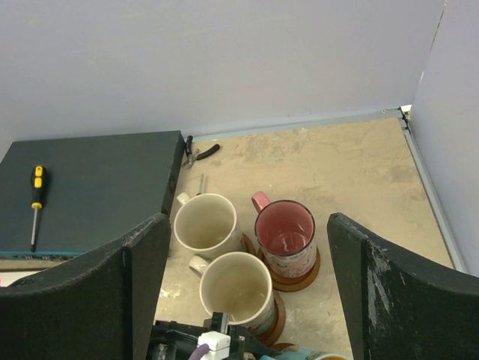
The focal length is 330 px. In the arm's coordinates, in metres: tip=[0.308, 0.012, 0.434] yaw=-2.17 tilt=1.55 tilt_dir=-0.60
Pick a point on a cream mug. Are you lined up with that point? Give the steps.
Cream mug: at (207, 232)
Going straight down, the gripper lands: below the image
Offset right in the image ≈ -0.131 m
Offset up in the image ≈ 0.186 m
Image right, in the arm's axes = (cos(yaw), sin(yaw)) = (cos(-2.17), sin(-2.17)) = (-0.564, -0.826)
Image up, in the arm's axes = (-sin(yaw), cos(yaw)) = (0.826, -0.564)
Move = offset right * image right + offset up * image up = -0.131 * (-0.564, -0.826) + 0.186 * (0.826, -0.564) = (0.228, 0.003) m
Goal = tip + move = (0.308, 0.012) + (0.228, 0.003) = (0.536, 0.015) m
Length of the move = sqrt(0.228^2 + 0.003^2) = 0.228 m
Lined up (within 0.02 m)? 0.228 >= 0.02, so no
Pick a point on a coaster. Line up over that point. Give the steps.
Coaster: at (287, 284)
Going straight down, the gripper lands: below the image
Offset right in the image ≈ -0.012 m
Offset up in the image ≈ 0.118 m
Image right, in the arm's axes = (cos(yaw), sin(yaw)) = (cos(-2.17), sin(-2.17)) = (-0.564, -0.826)
Image up, in the arm's axes = (-sin(yaw), cos(yaw)) = (0.826, -0.564)
Move = offset right * image right + offset up * image up = -0.012 * (-0.564, -0.826) + 0.118 * (0.826, -0.564) = (0.104, -0.057) m
Goal = tip + move = (0.308, 0.012) + (0.104, -0.057) = (0.412, -0.045) m
Length of the move = sqrt(0.104^2 + (-0.057)^2) = 0.119 m
Lined up before moving (within 0.02 m)? 0.119 >= 0.02, so no
